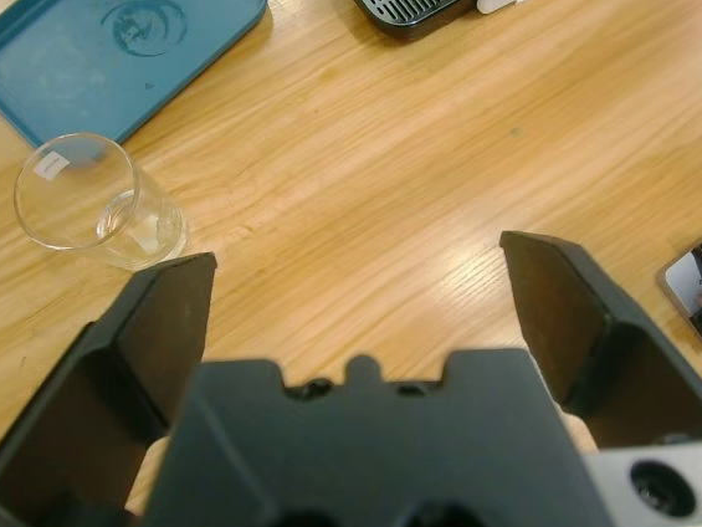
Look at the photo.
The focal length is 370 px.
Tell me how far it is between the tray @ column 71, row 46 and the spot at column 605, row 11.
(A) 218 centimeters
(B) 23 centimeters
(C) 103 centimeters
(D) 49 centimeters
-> (D)
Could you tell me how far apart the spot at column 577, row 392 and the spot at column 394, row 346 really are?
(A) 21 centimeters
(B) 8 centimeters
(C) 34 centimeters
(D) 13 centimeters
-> (A)
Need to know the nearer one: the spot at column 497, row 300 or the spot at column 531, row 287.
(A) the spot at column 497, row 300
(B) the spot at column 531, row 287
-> (B)
